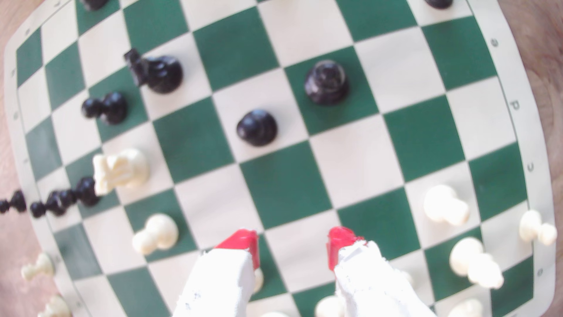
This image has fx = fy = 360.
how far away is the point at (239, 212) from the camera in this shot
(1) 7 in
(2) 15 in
(1) 7 in
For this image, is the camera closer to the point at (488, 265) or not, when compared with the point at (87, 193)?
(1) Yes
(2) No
(1) Yes
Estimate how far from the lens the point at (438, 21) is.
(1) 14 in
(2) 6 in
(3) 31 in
(2) 6 in
